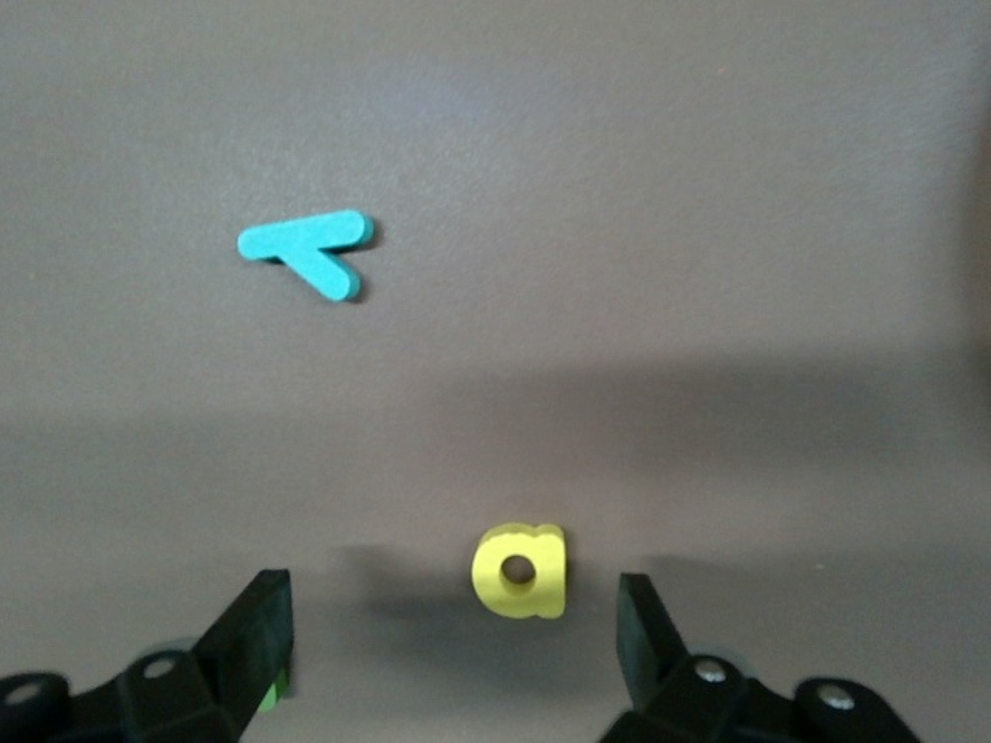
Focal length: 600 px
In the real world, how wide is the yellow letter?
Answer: 2.5 centimeters
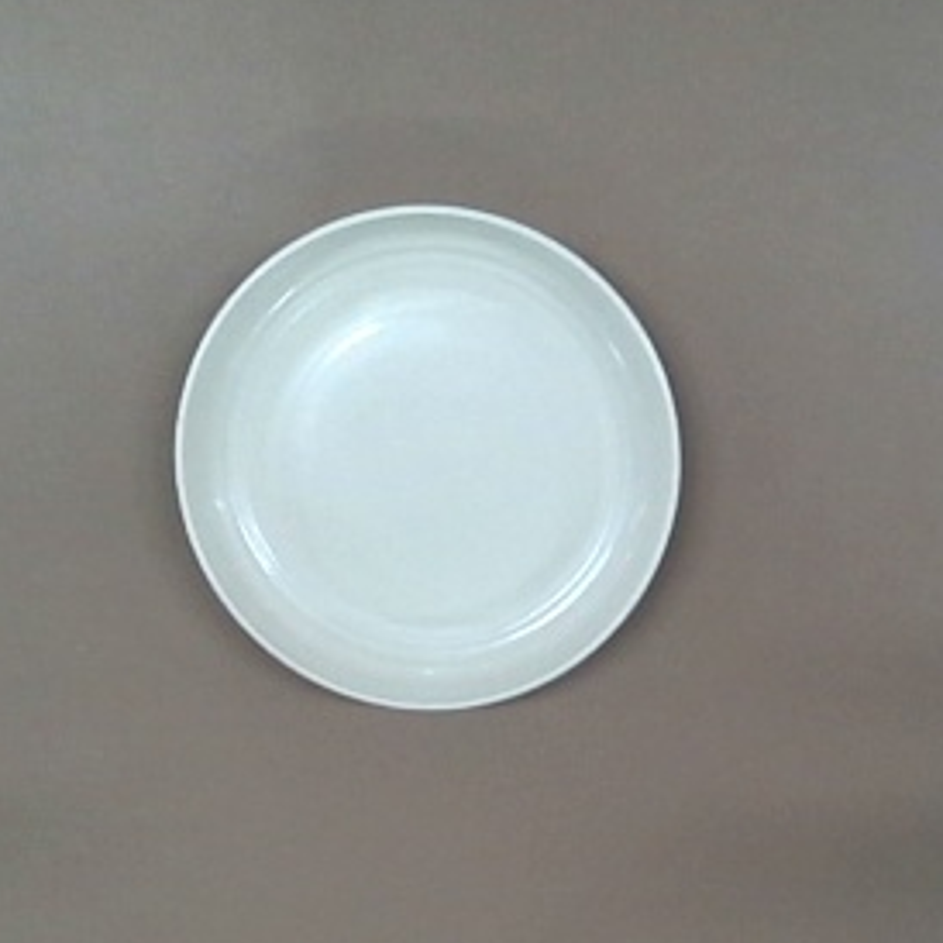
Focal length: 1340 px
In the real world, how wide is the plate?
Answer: 19.8 centimeters
